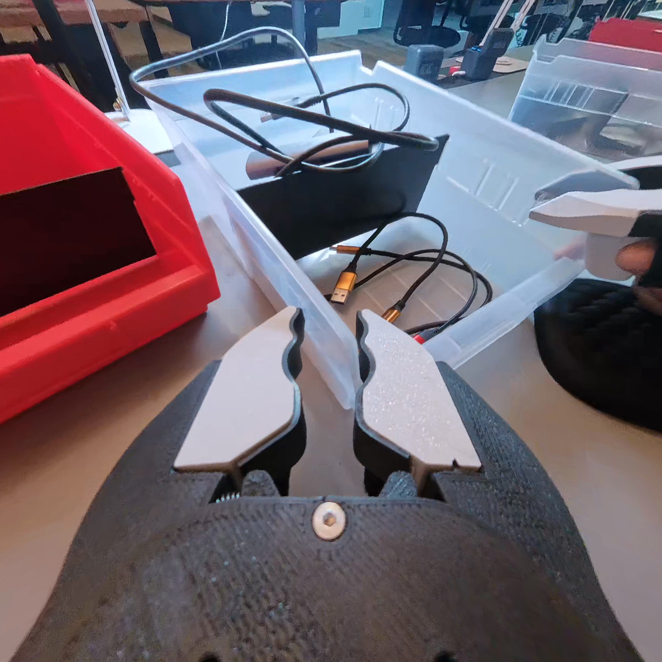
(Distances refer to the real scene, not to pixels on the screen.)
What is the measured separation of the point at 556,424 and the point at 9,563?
0.313 meters

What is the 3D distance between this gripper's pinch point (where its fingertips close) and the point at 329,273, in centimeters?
12.4

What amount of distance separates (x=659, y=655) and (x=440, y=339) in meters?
0.169

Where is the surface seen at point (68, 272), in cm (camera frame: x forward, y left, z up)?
(21.6, 20.4, 4.5)

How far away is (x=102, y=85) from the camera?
1.370 metres

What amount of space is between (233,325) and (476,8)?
344.8 cm

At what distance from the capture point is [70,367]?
0.511ft

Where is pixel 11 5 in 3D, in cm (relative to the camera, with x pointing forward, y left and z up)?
(94.8, 108.9, 111.0)

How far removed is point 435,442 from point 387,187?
21.0 centimetres

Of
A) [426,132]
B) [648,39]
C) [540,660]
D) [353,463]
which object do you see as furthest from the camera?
[648,39]

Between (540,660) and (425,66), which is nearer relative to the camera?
(540,660)

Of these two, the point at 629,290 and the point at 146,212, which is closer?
the point at 146,212

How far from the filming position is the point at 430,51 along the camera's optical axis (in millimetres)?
587

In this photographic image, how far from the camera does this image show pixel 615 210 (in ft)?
0.514

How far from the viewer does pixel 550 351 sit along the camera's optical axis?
0.208 m

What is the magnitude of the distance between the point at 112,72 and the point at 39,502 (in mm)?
497

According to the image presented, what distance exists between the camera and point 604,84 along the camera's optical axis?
0.394 m

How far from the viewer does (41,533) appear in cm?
13.9

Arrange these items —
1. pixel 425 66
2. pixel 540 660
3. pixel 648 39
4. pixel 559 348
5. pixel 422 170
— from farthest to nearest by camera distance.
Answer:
pixel 648 39
pixel 425 66
pixel 422 170
pixel 559 348
pixel 540 660

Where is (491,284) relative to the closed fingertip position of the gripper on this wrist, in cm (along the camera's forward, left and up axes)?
(11.4, -14.9, 3.4)

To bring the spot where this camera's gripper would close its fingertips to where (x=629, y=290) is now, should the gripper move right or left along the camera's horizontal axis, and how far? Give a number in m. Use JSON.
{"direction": "right", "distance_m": 0.256}

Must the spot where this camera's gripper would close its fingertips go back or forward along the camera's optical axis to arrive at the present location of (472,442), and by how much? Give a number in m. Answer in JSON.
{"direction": "back", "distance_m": 0.076}

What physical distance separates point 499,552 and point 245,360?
7.8cm

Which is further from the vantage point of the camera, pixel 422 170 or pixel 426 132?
pixel 426 132

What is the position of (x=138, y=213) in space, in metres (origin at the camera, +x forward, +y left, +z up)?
(0.222, 0.154, 0.094)

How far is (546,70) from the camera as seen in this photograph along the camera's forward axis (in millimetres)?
412

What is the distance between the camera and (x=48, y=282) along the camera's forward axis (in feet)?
0.693
